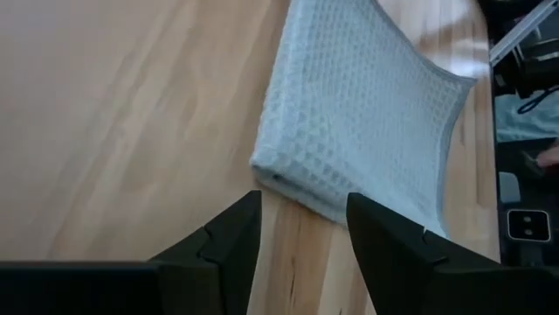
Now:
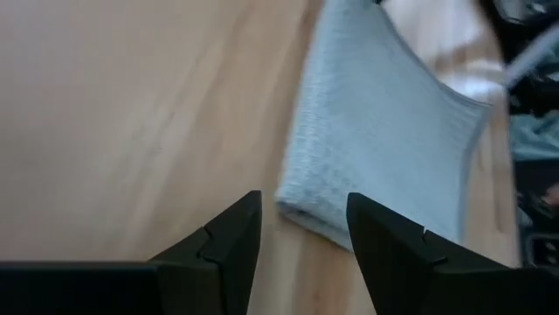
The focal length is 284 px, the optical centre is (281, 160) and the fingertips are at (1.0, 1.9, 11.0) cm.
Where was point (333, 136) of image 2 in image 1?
[309, 102]
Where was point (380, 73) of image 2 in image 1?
[360, 45]
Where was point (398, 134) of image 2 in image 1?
[378, 107]
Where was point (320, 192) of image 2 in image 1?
[295, 156]
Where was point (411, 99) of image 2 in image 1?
[392, 73]
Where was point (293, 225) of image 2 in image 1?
[269, 191]
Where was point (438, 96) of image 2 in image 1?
[421, 70]
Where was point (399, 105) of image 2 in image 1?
[380, 79]
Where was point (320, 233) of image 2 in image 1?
[297, 199]
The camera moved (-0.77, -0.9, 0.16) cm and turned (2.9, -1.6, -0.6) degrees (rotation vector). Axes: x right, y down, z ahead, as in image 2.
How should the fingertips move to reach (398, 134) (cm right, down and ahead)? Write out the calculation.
Match in image 1: (378, 107)
Lens distortion: small
With the camera's turn undone = (378, 107) rotated by (-2.9, 1.6, 0.6) degrees = (387, 122)
Shift in y = 122 - 134 = -12 px
Pixels from centre = 122 - 160 = -38 px
Depth = (focal length · move down - pixels from centre · move ahead) / shift = (284 · (-0.9) - (-38) · 0.16) / (-12) = (-255.6 - (-6.08)) / (-12) = -249.52 / (-12) = 20.8 cm
Right of the camera = (x - centre x) · depth / focal length = (398 - 281) · 20.8 / 284 = 8.6 cm
Down from the camera = (y - centre y) · depth / focal length = (134 - 160) · 20.8 / 284 = -1.9 cm
Offset = (right, down, depth) - fingertips = (8.6, -1.9, 20.8) - (1.0, 1.9, 11.0) = (7.6, -3.8, 9.8) cm
If I closed now, would that point be between the fingertips? no
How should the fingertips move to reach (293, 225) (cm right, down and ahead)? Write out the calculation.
Match in image 1: (269, 191)
Lens distortion: small
With the camera's turn undone = (269, 191) rotated by (-2.9, 1.6, 0.6) degrees = (276, 206)
Shift in y = 206 - 225 = -19 px
Pixels from centre = 206 - 160 = 46 px
Depth = (focal length · move down - pixels from centre · move ahead) / shift = (284 · (-0.9) - 46 · 0.16) / (-19) = (-255.6 - 7.36) / (-19) = -262.96 / (-19) = 13.8 cm
Right of the camera = (x - centre x) · depth / focal length = (293 - 281) · 13.8 / 284 = 0.6 cm
Down from the camera = (y - centre y) · depth / focal length = (225 - 160) · 13.8 / 284 = 3.2 cm
Offset = (right, down, depth) - fingertips = (0.6, 3.2, 13.8) - (1.0, 1.9, 11.0) = (-0.4, 1.3, 2.8) cm
If I closed now, would that point be between the fingertips? no
